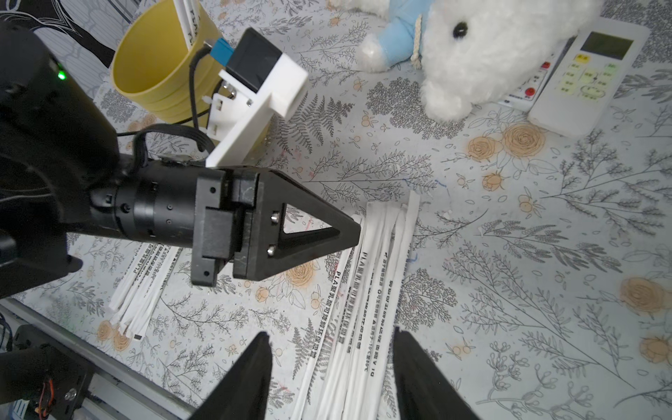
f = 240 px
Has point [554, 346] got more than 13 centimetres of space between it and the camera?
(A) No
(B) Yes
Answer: (B) Yes
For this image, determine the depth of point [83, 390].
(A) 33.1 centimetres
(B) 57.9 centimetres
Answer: (A) 33.1 centimetres
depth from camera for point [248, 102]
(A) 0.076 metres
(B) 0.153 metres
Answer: (B) 0.153 metres
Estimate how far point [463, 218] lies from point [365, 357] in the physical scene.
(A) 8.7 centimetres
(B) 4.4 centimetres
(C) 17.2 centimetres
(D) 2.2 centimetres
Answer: (C) 17.2 centimetres
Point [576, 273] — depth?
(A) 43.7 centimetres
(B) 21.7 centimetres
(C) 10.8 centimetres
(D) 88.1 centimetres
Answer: (B) 21.7 centimetres
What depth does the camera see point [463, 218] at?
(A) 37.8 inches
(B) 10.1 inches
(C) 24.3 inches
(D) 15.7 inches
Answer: (B) 10.1 inches
